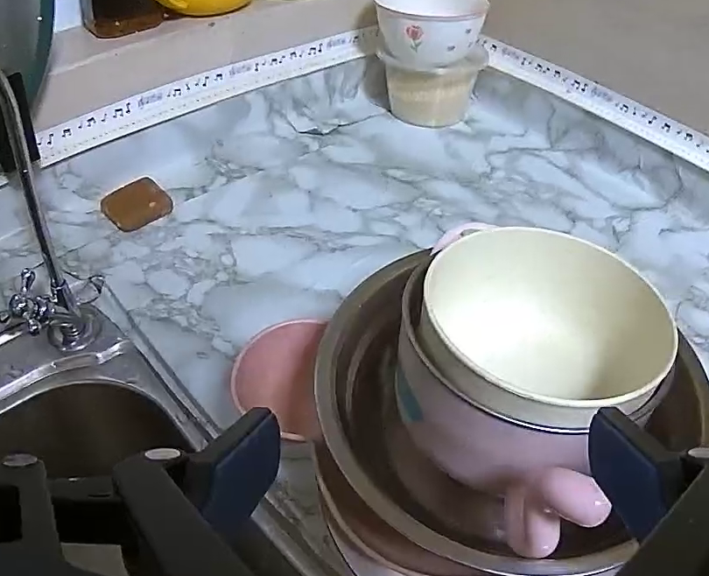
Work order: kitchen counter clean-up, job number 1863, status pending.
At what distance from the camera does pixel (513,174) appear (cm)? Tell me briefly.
Pixel (513,174) sits about 58 cm away.
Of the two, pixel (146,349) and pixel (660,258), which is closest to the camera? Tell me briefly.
That's pixel (146,349).
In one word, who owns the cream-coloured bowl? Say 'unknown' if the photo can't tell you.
Unknown
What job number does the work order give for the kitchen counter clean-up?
Job number 1863
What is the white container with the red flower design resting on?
Another, beige-looking container
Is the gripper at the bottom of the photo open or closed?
It is open
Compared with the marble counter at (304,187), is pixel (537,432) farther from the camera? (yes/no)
no
